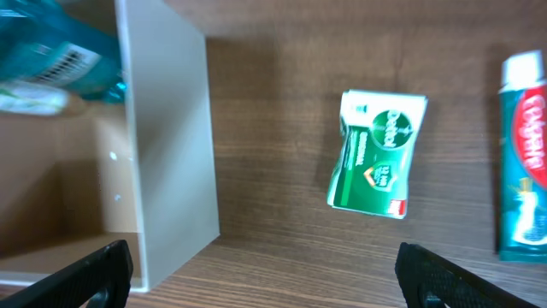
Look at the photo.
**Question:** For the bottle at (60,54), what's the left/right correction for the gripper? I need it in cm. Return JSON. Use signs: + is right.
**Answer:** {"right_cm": -13.1}

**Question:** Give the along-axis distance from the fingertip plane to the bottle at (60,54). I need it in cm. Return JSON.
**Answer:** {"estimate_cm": 10.7}

